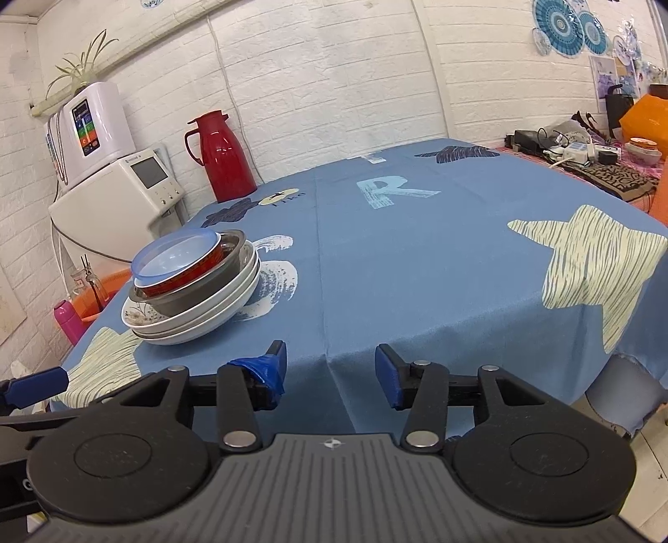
I need to know: is the spot at pixel (145, 120) nearer the camera than the spot at pixel (378, 285) is?
(A) No
(B) Yes
-> A
I need to know: is the spot at pixel (394, 416) nearer the camera than the spot at pixel (434, 210) is?
(A) No
(B) Yes
-> B
I need to know: is the spot at pixel (429, 158) nearer the camera than the spot at pixel (360, 386) is?
(A) Yes
(B) No
-> B
Is the separation between the spot at pixel (253, 118) and the camera under 90 in?
(A) Yes
(B) No
-> A
how far is the spot at pixel (378, 285) from the spot at pixel (145, 120) in real life
(A) 66.2 in
(B) 42.2 in
-> B
Could you tell me how far apart the spot at pixel (253, 118) and the spot at pixel (394, 416) really are?
(A) 58.4 in
(B) 38.5 in
-> B
